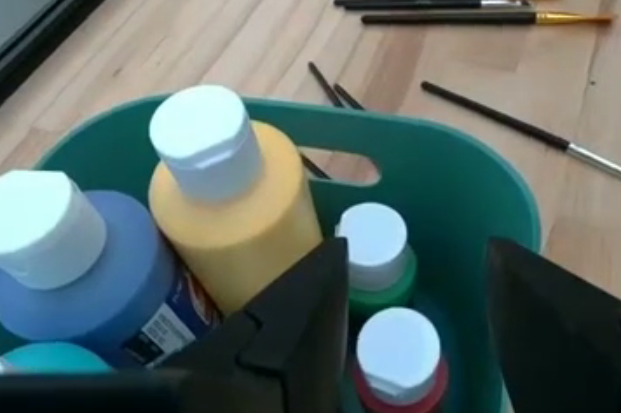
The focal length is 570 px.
Q: To separate the large purple-blue bottle located at column 93, row 288 from the tall yellow bottle located at column 232, row 209 by inserting the gripper between them, on which side of the large purple-blue bottle located at column 93, row 288 does it enter in the image, right or left?
A: right
Q: If the white cap located at column 35, row 225 were stacked directly on top of the tall yellow bottle located at column 232, row 209, which way would the white cap located at column 35, row 225 have to shift sideways in the image: right or left?
A: right
Q: In photo terms, if a rope tied to the white cap located at column 35, row 225 is pulled rightwards, does the white cap located at column 35, row 225 move toward the centre or away from the centre?
A: toward the centre
